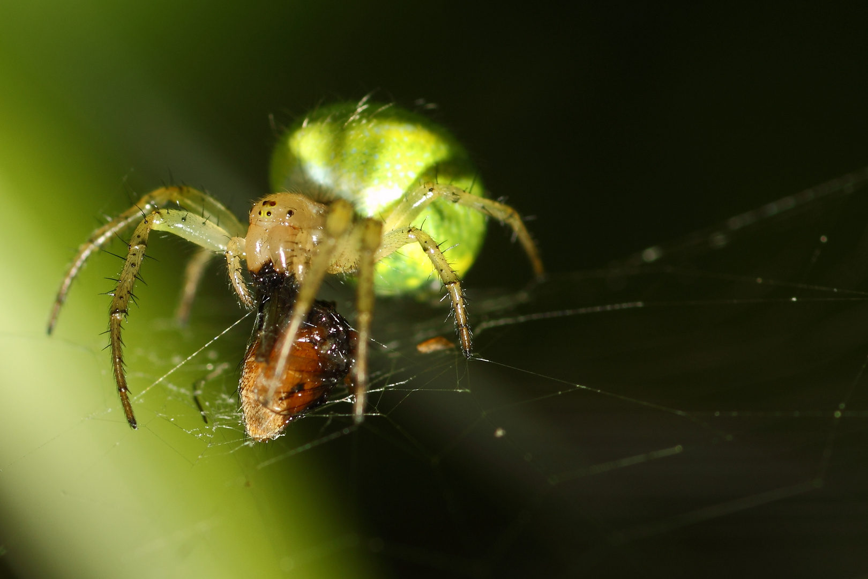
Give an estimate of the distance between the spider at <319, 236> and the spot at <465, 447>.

0.5 centimeters

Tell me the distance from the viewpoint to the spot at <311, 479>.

1.5 centimeters

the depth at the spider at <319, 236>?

1.5 centimeters

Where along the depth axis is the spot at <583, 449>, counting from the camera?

1.6 centimeters

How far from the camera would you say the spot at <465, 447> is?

1.5 centimeters

